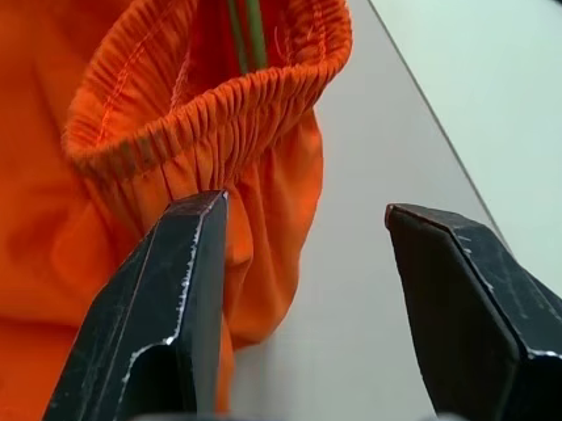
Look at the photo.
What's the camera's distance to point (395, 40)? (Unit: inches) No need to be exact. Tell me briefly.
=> Maybe 14 inches.
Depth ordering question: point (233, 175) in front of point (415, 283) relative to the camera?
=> no
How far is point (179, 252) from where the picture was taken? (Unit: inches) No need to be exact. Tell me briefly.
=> About 3 inches.
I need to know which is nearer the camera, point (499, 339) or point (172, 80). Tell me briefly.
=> Closer: point (499, 339)
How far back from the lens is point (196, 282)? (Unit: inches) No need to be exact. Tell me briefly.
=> Point (196, 282) sits about 3 inches away.
